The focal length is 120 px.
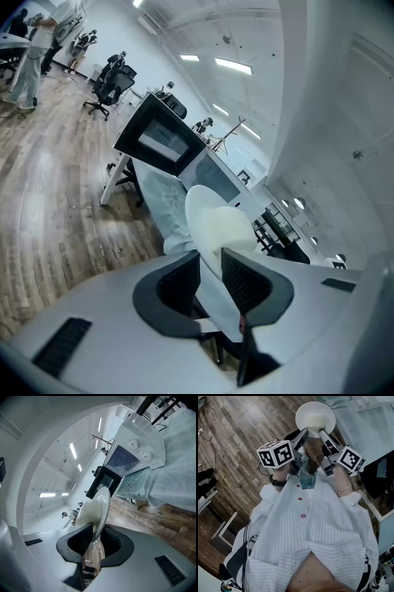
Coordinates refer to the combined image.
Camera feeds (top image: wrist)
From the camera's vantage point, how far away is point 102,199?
932 millimetres

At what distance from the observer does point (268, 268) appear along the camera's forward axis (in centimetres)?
6.4

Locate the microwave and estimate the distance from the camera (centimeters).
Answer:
(157,140), 44.6 centimeters

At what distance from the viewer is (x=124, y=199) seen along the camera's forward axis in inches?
48.12

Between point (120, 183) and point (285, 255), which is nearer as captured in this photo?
point (285, 255)

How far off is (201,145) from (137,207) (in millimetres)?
1099

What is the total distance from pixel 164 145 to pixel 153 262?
50.2 cm

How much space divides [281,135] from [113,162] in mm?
2781

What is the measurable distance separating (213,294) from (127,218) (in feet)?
3.574

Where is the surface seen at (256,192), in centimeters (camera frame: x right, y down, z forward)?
(276.1, -18.9, 495.6)

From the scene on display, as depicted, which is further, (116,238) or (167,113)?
(116,238)

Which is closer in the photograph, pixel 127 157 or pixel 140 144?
pixel 140 144

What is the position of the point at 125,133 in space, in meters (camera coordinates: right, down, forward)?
(-0.255, -0.217, 0.351)

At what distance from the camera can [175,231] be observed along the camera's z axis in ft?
1.347

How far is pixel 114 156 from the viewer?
1505 mm

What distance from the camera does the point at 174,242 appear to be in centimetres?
40.4

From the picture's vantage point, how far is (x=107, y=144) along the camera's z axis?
153.0 centimetres

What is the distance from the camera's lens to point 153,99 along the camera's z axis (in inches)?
11.74
